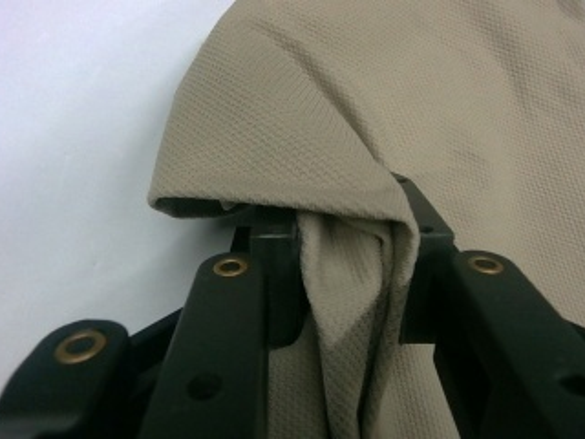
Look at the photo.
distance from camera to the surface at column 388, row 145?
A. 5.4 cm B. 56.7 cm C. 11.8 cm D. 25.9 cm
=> C. 11.8 cm
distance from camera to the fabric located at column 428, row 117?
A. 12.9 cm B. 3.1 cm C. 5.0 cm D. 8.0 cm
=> A. 12.9 cm
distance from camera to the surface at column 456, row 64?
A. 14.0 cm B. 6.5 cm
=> A. 14.0 cm
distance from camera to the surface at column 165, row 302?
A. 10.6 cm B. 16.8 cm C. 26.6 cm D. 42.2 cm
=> A. 10.6 cm
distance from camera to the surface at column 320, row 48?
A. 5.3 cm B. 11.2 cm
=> B. 11.2 cm
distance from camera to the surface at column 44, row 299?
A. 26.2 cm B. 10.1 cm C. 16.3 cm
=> B. 10.1 cm
